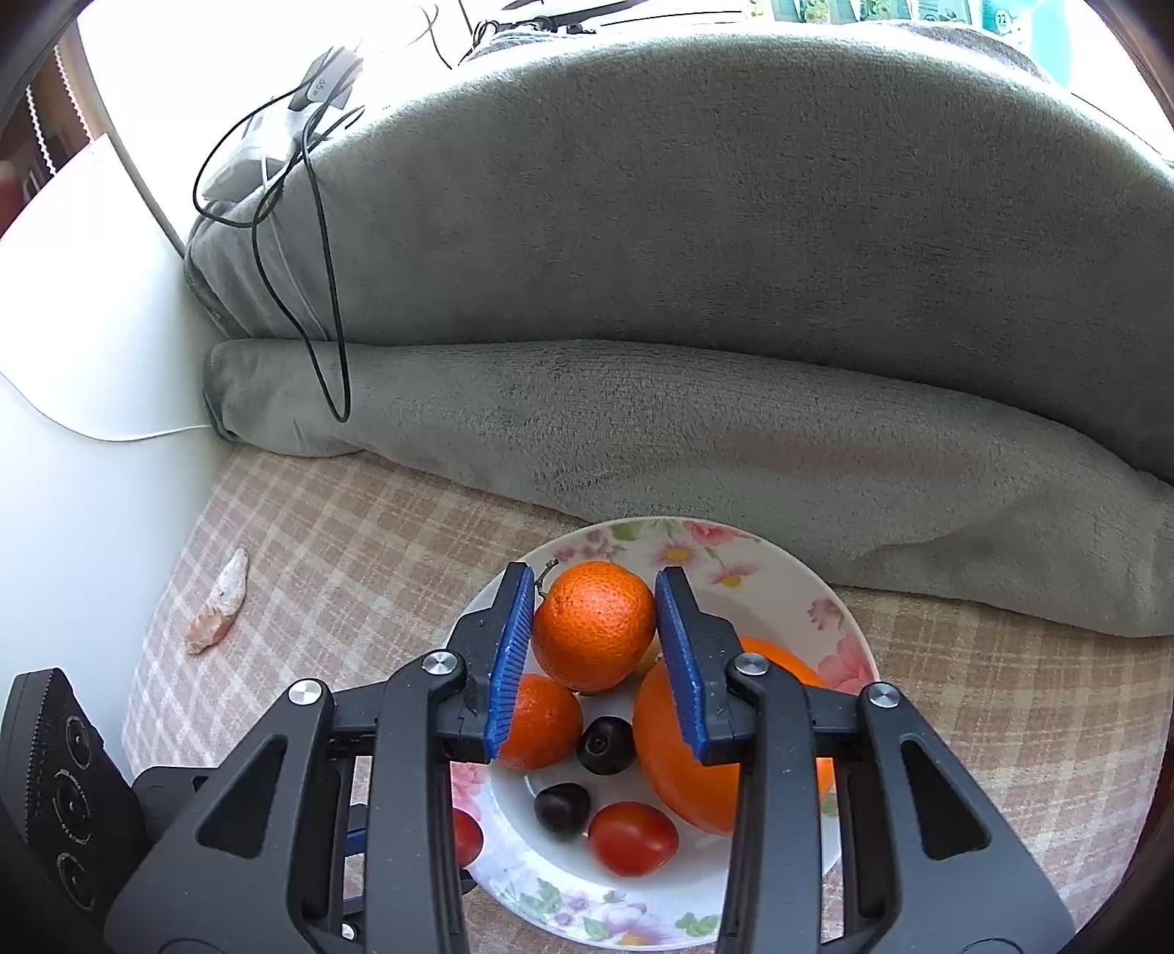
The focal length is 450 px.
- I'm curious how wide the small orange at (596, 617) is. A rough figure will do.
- 29 millimeters
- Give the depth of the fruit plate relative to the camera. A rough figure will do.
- 168 millimeters
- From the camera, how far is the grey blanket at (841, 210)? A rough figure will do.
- 107 millimeters
